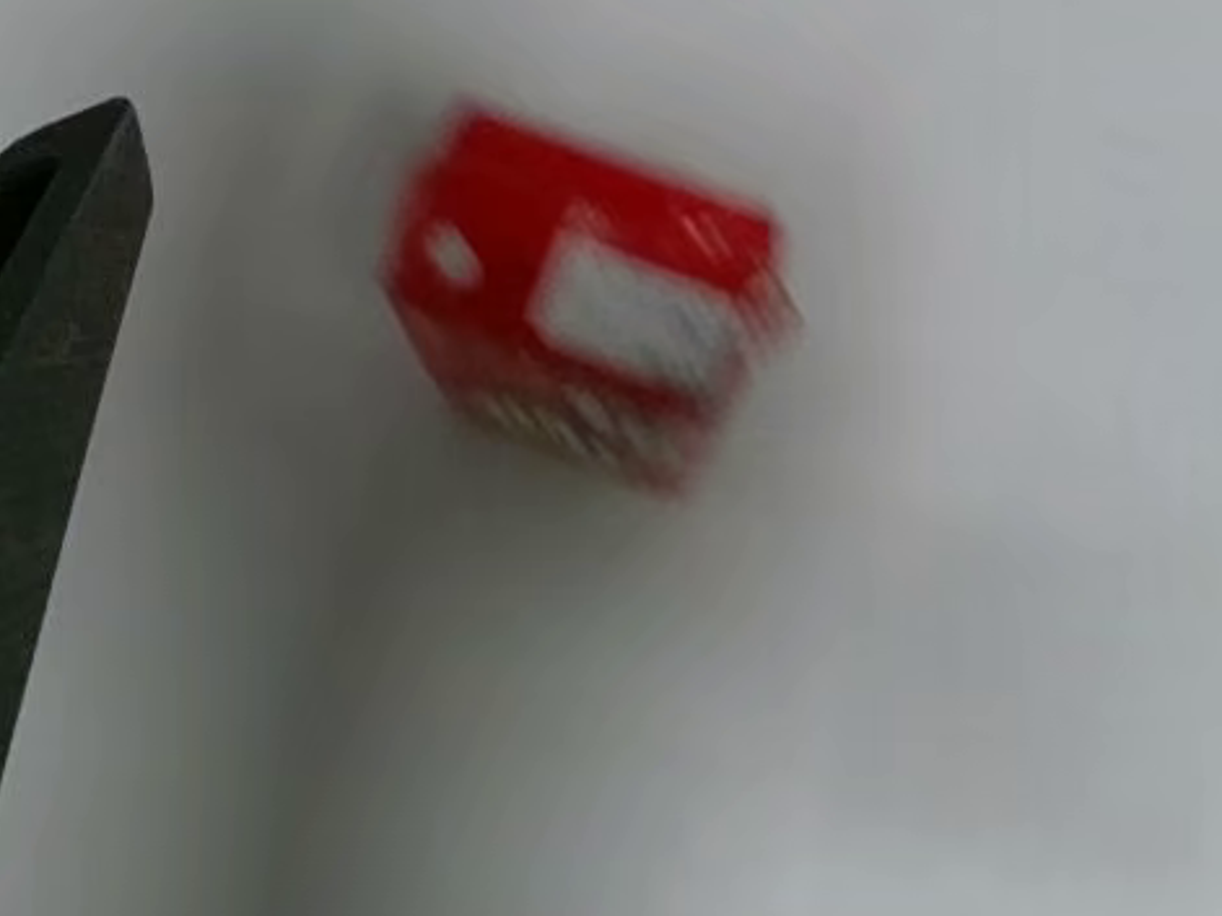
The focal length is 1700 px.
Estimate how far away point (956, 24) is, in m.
0.338
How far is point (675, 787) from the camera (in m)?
0.295
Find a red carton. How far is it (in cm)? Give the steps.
Position in the image: (585, 284)
Opposite edges: (395, 229), (751, 365)
Size in pixels = sqrt((751 - 395)^2 + (365 - 229)^2) = 381 px
Actual size: about 5.2 cm
Distance = focal length * actual size / size in pixels = 1700 * 5.2 / 381 = 23.2 cm
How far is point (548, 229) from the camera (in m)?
0.230
